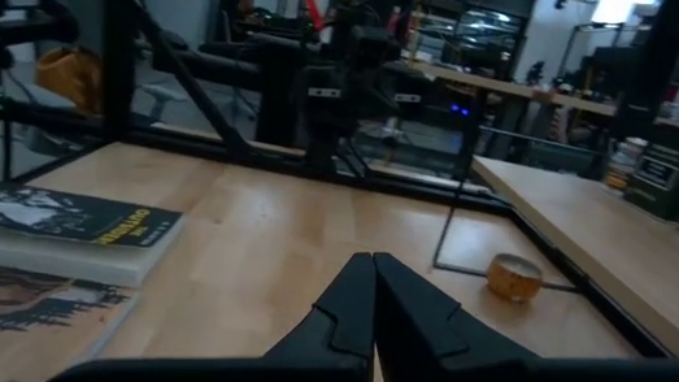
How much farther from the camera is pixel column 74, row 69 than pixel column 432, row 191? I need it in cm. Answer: 105.3 centimetres
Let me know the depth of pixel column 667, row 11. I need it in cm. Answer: 153.2 centimetres
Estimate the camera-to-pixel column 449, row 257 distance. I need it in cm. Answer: 57.3 centimetres
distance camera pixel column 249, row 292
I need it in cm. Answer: 40.0 centimetres
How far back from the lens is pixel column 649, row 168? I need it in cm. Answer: 40.3 centimetres
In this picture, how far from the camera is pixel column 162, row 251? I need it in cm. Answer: 43.1 centimetres
